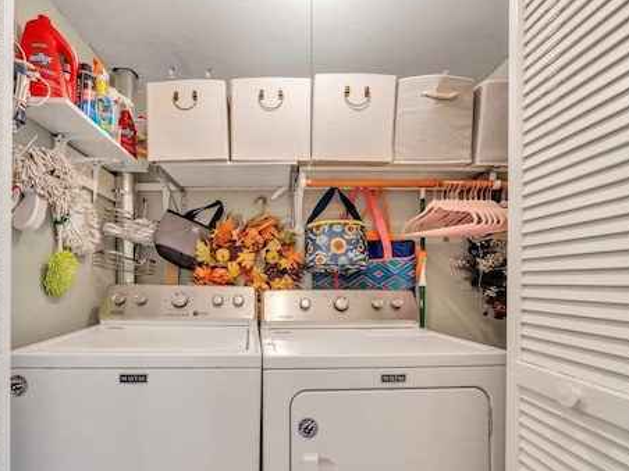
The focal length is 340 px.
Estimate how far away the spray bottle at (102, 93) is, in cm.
153.0
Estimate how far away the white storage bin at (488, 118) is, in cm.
159.0
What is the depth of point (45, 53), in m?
1.236
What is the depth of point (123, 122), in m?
1.750
